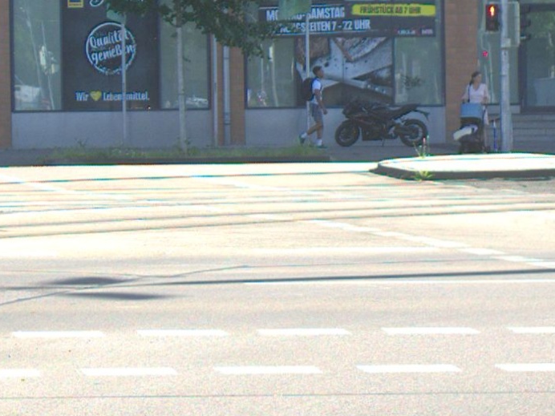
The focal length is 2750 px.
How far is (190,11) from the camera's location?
179 ft

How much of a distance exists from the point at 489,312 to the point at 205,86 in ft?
153

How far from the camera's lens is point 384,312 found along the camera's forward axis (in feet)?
54.5

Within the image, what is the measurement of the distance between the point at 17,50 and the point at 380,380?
50.3 metres

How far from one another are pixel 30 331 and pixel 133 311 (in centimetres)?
129

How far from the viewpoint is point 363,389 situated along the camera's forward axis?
12955mm

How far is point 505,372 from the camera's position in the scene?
1365 cm

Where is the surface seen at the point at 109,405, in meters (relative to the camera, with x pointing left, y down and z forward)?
(0.75, 0.88, 12.25)

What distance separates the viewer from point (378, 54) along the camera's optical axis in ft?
207

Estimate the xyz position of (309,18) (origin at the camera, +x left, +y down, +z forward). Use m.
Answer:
(-0.73, -4.32, 63.02)

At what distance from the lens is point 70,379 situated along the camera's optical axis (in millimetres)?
13155

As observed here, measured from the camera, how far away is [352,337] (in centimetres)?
1517

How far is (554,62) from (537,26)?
35.1ft

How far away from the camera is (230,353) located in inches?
563

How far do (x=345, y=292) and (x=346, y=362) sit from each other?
12.1 feet

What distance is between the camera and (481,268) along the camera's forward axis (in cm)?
1995

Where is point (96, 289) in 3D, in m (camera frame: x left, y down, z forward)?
(1.19, 0.54, 18.00)

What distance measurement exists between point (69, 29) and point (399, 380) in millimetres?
50223
